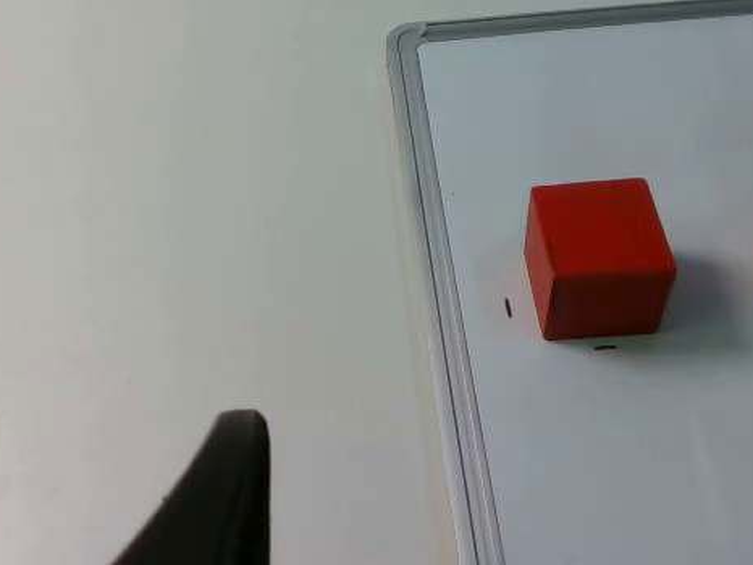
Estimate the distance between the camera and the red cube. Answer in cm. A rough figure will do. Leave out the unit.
41
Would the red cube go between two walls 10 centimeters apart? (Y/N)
Y
